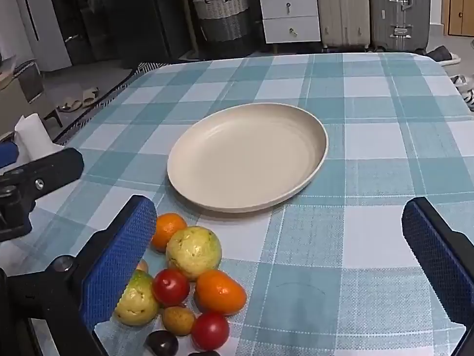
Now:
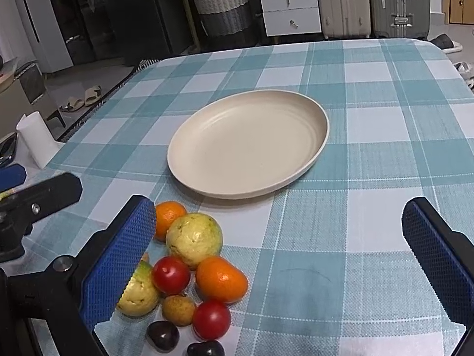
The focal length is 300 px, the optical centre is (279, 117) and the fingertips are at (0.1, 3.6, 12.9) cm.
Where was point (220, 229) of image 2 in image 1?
[219, 244]
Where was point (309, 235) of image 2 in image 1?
[306, 250]
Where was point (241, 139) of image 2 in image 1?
[240, 151]
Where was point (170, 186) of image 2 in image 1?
[169, 197]
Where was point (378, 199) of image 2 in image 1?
[374, 215]
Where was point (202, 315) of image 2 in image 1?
[201, 327]
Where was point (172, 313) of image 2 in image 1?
[171, 324]
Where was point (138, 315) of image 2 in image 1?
[137, 324]
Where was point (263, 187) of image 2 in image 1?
[261, 201]
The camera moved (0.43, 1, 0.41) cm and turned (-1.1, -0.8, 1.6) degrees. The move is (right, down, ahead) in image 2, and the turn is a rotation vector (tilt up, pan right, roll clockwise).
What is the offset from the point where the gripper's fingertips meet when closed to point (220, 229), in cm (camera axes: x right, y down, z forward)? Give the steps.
Same point in image 1: (219, 244)
Lens distortion: too large to triangulate
Depth ≈ 24.4 cm
Right of the camera ≈ -5.2 cm
Down from the camera ≈ 9.7 cm
Offset = (right, down, depth) - fingertips = (-5.2, 9.7, 24.4) - (0.1, 3.6, 12.9) = (-5.3, 6.1, 11.5) cm
Between the fingers? no
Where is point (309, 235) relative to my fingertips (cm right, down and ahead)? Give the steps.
Same point in image 1: (306, 250)
Lens distortion: too large to triangulate
Depth ≈ 23.9 cm
Right of the camera ≈ 2.5 cm
Down from the camera ≈ 10.0 cm
Offset = (right, down, depth) - fingertips = (2.5, 10.0, 23.9) - (0.1, 3.6, 12.9) = (2.4, 6.4, 11.0) cm
Between the fingers? no
